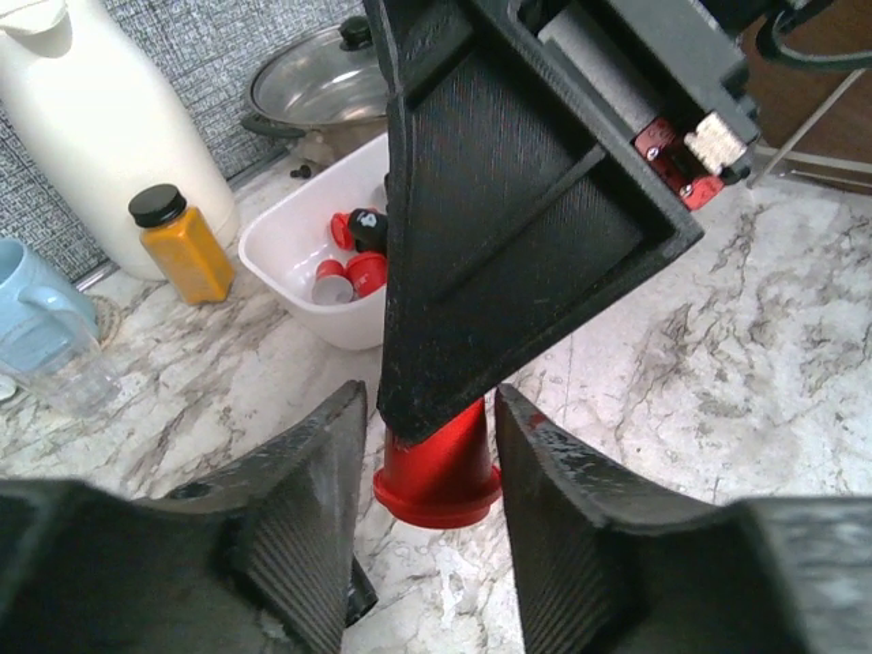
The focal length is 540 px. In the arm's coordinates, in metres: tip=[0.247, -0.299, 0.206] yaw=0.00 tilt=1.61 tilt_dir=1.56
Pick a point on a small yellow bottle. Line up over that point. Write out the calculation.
Small yellow bottle: pixel (177, 237)
Where the gripper would land: (413, 393)
Gap right in the picture ≈ -0.223 m
Gap up in the picture ≈ 0.258 m
Picture right, in the arm's axes = (cos(yaw), sin(yaw)) = (cos(0.00), sin(0.00)) = (1.000, 0.000)
Picture up, in the arm's axes = (-sin(yaw), cos(yaw)) = (0.000, 1.000)
Move = gap right · picture right + gap up · picture up = -0.223 · (1.000, 0.000) + 0.258 · (0.000, 1.000) = (-0.223, 0.258) m
Target = tip + move = (0.247, -0.299) + (-0.223, 0.258) = (0.024, -0.041) m
Distance to move = √((-0.223)² + 0.258²) = 0.341 m
Already lined up (within 0.02 m)? 0.341 ≥ 0.02, so no
